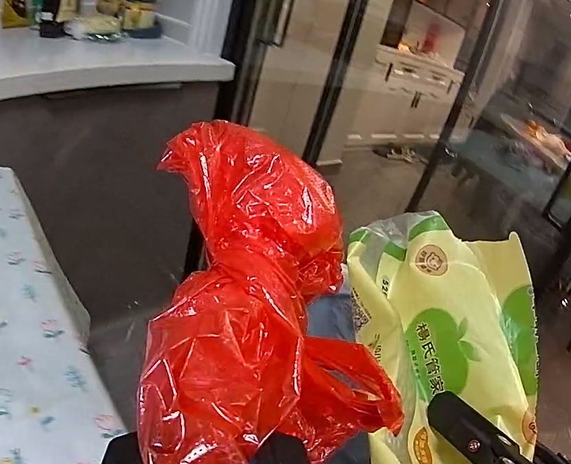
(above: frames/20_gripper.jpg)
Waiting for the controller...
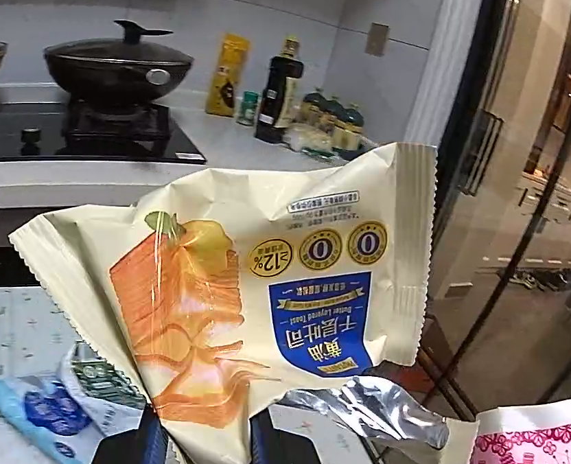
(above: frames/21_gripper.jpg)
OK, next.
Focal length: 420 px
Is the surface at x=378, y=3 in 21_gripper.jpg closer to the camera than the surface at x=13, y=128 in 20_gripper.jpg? nope
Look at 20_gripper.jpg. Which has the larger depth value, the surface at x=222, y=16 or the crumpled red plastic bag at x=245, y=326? the surface at x=222, y=16
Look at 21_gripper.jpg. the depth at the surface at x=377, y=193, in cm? approx. 14.1 cm
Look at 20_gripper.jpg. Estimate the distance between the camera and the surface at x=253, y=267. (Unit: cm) approx. 12.8 cm
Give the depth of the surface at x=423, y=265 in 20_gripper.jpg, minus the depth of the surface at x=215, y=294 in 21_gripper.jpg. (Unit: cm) 9.1 cm
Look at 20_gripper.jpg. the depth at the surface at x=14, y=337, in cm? approx. 27.1 cm
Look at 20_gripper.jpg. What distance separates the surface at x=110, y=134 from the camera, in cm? approx. 79.6 cm
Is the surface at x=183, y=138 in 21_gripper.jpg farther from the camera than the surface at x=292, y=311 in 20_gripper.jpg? yep
